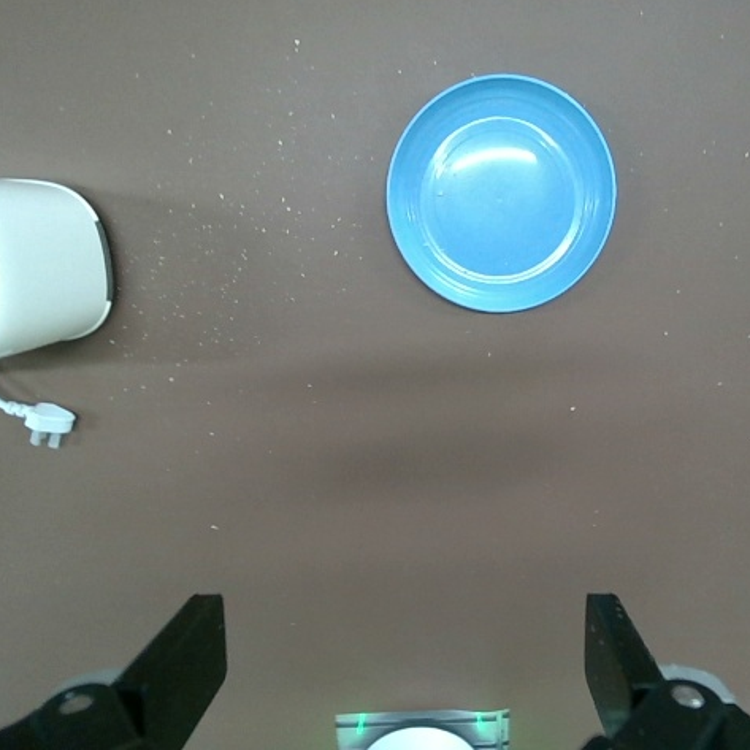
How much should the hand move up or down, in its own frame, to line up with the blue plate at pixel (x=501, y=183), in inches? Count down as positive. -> -7.8
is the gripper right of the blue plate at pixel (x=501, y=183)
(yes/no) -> No
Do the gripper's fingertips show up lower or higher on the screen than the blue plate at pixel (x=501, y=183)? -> Lower
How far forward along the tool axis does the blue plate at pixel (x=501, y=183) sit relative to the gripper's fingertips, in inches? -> 15.7
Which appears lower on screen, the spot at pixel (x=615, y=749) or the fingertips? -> The spot at pixel (x=615, y=749)
